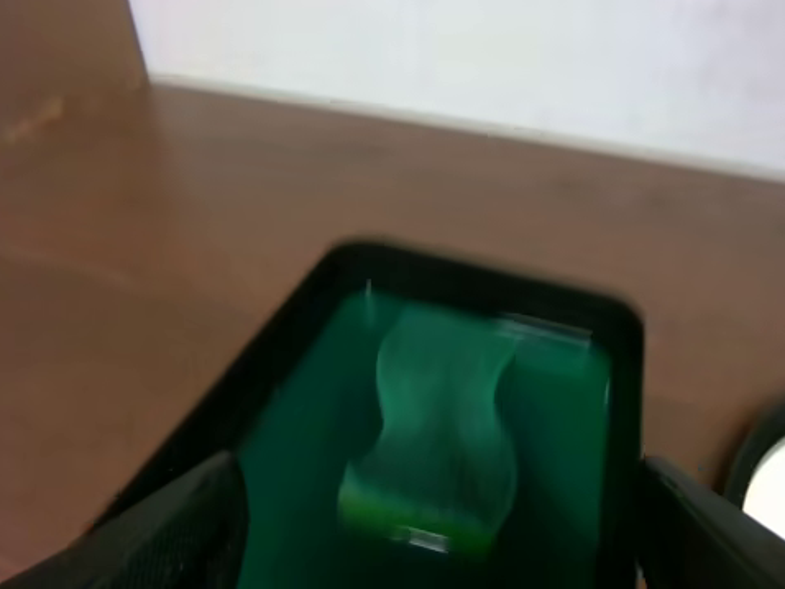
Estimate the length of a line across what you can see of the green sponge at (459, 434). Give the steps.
Actual size: about 6.1 cm
Edges: (383, 413), (513, 450)
Size in pixels = sqrt((513 - 383)^2 + (450 - 413)^2) = 135 px
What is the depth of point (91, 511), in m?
0.23
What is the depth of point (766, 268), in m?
0.41
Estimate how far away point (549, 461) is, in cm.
26.2
